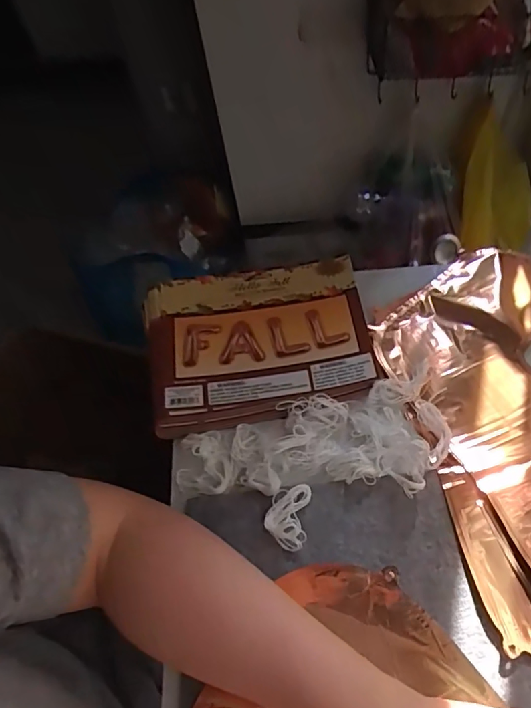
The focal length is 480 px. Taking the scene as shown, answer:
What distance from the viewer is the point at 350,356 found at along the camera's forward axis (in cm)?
45.2

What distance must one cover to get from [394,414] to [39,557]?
0.289 m

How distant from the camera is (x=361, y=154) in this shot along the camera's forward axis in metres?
1.119

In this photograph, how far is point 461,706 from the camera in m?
0.242

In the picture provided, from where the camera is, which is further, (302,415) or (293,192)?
(293,192)

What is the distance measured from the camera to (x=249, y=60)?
3.728 feet

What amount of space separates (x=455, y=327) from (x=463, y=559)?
0.807 ft

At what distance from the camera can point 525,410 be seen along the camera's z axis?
0.408m

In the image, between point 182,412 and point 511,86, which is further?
point 511,86

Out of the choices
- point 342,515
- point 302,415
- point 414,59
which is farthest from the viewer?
point 414,59

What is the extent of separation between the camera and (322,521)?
36.0 centimetres

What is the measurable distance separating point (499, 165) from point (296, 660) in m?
0.937

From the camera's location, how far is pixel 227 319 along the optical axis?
504mm

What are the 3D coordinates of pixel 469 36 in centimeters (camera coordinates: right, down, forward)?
(30.8, -44.5, 79.3)

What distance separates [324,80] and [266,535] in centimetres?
94.1

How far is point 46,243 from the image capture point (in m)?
1.719

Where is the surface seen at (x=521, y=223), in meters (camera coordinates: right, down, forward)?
(0.500, -0.242, 0.941)

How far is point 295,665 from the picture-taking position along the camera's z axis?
240 mm

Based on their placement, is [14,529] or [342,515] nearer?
[14,529]

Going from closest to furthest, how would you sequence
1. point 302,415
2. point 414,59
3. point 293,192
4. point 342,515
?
point 342,515
point 302,415
point 414,59
point 293,192

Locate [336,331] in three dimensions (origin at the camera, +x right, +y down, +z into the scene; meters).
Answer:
(0.071, -0.016, 0.476)

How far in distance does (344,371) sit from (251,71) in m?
0.928

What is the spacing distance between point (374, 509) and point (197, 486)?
15.0cm
